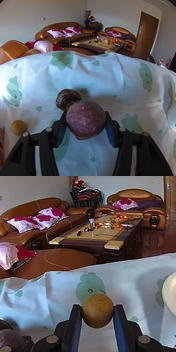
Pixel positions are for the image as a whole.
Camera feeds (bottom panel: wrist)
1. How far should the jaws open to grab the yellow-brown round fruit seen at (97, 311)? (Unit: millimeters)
About 26 millimeters across.
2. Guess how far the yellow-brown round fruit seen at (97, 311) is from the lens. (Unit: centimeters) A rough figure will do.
It's roughly 11 centimeters from the lens.
